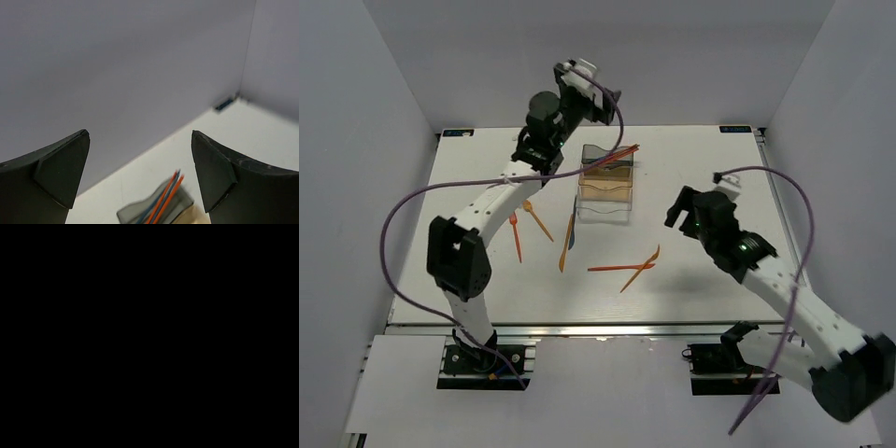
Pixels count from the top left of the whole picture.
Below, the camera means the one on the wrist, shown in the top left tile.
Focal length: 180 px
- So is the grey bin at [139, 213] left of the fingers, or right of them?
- Left.
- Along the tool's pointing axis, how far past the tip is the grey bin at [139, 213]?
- 10mm.
